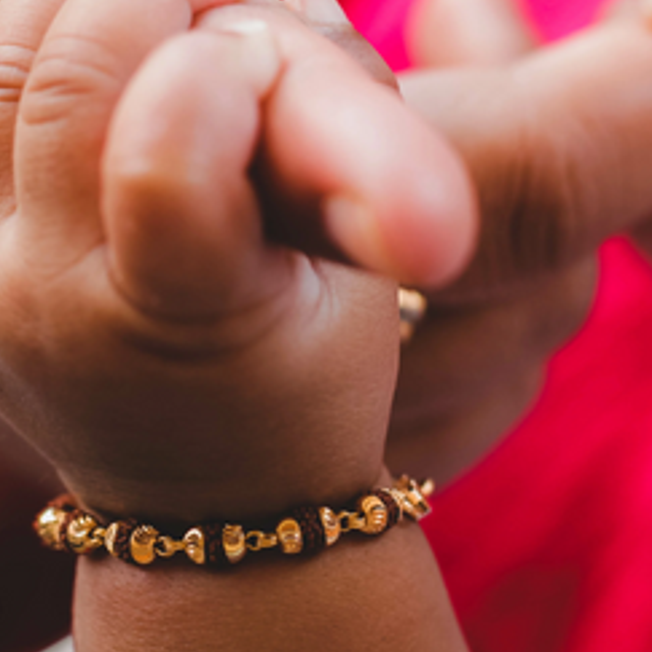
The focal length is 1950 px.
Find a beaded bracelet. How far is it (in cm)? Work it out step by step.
Pixel: (232, 535)
Endpoints: (44, 543), (430, 513)
Apparent size = √((430 - 44)² + (543 - 513)²) = 387 px
Actual size ≈ 4.4 cm
Depth = focal length · actual size / apparent size = 1950 · 4.4 / 387 = 22.2 cm
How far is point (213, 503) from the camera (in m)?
0.217
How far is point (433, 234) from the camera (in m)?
0.180
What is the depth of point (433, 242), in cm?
18.0
